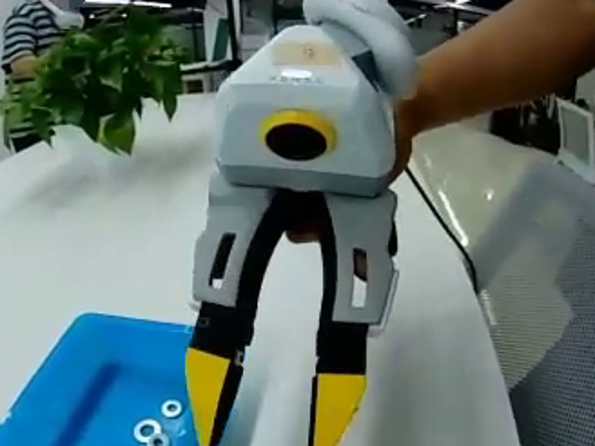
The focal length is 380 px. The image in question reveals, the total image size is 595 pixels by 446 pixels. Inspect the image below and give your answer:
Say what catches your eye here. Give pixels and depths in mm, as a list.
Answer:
- container (73, 432): 207 mm

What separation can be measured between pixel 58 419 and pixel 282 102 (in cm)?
25.0

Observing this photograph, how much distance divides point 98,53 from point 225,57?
1.477 m

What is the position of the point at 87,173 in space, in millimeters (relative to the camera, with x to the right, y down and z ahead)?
(-447, -124, 743)

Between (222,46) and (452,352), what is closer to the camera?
(452,352)

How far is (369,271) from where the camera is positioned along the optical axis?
0.551ft

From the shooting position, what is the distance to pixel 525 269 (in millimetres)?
366

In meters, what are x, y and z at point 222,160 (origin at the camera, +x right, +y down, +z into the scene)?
(-0.031, -0.027, 0.161)

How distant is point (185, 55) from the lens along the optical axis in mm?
673

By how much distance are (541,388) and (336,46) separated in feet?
1.044

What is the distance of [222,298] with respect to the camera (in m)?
0.167

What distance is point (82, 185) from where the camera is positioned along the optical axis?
26.41 inches

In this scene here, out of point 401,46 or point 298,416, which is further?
point 298,416

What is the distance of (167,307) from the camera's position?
0.347 meters

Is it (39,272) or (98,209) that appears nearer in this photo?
(39,272)

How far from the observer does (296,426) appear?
235 millimetres

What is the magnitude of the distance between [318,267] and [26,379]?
1.036 feet

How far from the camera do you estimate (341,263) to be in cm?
16.9
